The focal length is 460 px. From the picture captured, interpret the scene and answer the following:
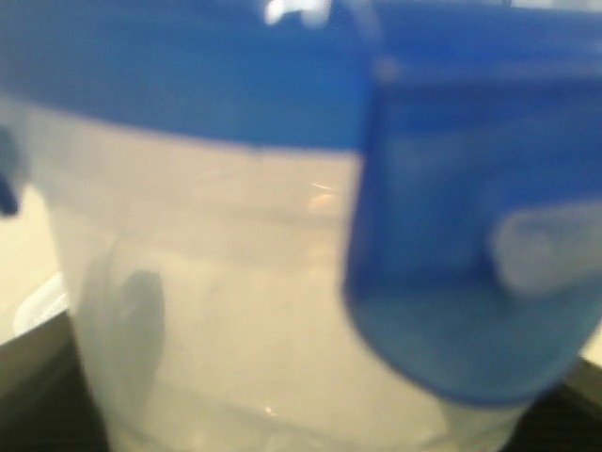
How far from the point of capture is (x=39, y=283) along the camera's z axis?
0.300 meters

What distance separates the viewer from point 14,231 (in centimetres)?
34.7

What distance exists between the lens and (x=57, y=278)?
0.989ft

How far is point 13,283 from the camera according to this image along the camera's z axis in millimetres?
297

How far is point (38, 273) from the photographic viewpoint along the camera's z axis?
1.013 ft

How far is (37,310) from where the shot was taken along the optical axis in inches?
10.65
